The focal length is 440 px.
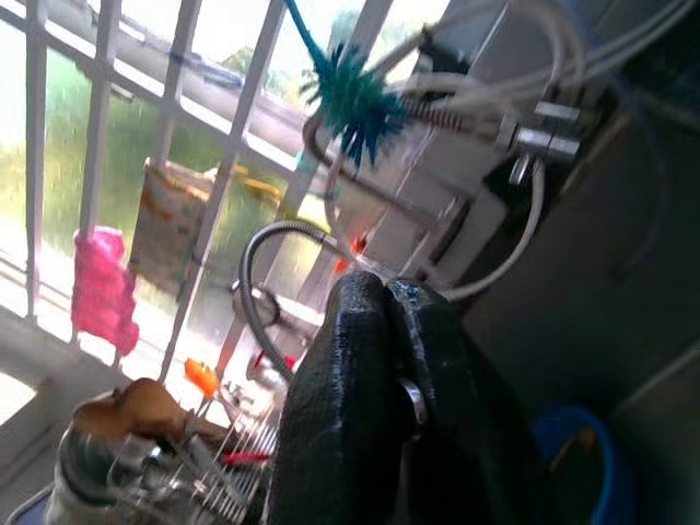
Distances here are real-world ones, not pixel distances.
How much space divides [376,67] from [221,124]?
330mm

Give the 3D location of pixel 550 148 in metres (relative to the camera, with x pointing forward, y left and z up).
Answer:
(0.283, -0.132, 0.072)

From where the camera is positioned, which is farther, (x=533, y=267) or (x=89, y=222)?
(x=89, y=222)

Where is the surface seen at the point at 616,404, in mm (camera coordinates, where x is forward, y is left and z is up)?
(508, -315, -173)

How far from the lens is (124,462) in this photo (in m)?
0.708

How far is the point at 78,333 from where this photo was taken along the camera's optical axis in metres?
0.895

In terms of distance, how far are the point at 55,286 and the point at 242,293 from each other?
0.657 meters

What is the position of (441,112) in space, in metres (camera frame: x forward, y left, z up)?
(0.310, -0.066, 0.104)

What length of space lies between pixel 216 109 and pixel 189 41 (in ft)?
0.283

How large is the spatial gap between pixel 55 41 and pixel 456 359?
2.442 ft

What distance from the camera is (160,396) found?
67.4cm

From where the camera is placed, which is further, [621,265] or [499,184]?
[499,184]

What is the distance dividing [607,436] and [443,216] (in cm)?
28.6

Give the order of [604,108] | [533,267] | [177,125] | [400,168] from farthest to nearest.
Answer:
[177,125] → [400,168] → [533,267] → [604,108]

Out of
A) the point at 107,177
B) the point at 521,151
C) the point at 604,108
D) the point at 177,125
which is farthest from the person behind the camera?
the point at 107,177

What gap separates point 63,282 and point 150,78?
52.1cm

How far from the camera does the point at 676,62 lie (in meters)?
0.322

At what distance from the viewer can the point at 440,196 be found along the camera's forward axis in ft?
1.619

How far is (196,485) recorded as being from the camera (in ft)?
2.225

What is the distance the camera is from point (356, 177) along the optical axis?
0.498m

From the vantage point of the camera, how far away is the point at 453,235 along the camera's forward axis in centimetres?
48.7

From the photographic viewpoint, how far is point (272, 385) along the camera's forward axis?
718 millimetres
